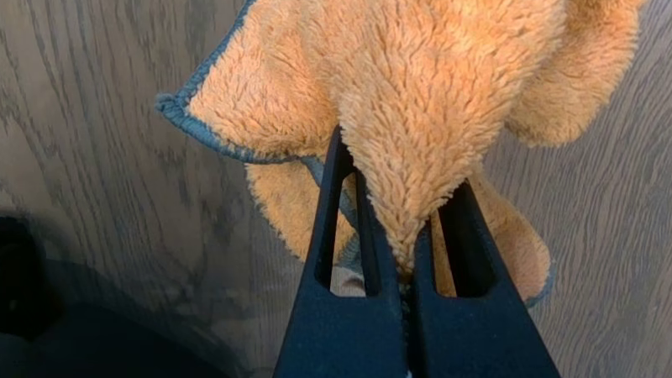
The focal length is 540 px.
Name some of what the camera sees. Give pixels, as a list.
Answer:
- cloth (443, 11)

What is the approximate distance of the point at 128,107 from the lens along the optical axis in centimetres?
45.5

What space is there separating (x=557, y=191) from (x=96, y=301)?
453mm

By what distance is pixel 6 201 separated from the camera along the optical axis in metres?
0.503

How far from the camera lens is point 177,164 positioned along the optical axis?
18.78 inches

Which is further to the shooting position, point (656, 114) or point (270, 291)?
point (270, 291)

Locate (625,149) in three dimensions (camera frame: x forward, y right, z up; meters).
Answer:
(0.450, 0.245, 0.034)

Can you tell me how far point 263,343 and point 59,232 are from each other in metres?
0.224

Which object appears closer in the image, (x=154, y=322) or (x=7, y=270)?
(x=7, y=270)

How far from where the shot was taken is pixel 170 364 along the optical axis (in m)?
0.530

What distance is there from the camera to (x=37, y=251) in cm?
52.6

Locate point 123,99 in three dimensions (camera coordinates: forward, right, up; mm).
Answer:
(452, -180, 76)

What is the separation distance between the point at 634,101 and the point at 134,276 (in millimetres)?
478

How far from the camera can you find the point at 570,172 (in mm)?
461

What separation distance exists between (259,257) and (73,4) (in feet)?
0.882

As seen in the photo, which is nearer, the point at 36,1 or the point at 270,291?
the point at 36,1

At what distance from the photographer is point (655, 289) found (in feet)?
1.686

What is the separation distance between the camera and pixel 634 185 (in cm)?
46.5
